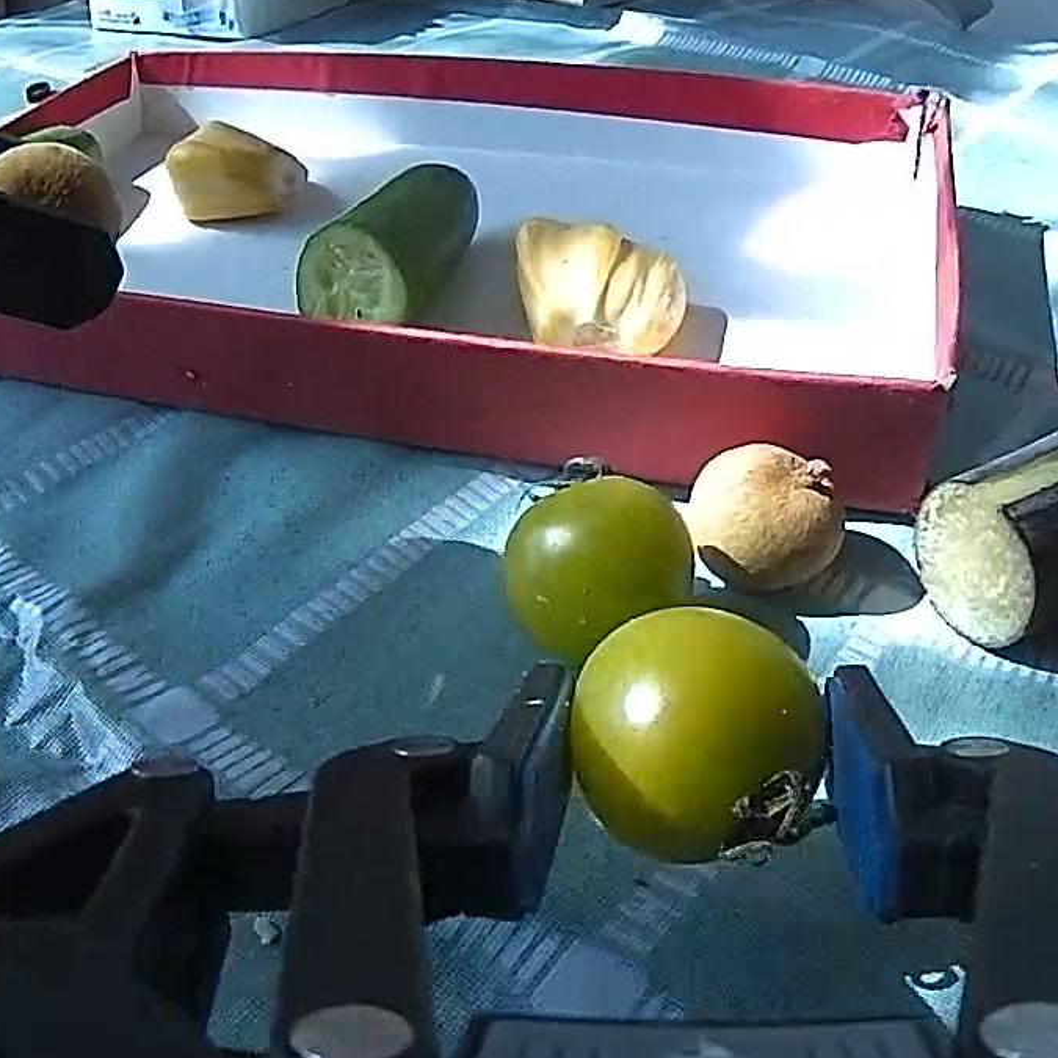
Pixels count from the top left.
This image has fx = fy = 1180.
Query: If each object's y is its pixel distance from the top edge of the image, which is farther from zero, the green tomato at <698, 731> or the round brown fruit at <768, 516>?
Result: The green tomato
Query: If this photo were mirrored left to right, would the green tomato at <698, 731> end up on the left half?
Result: Yes
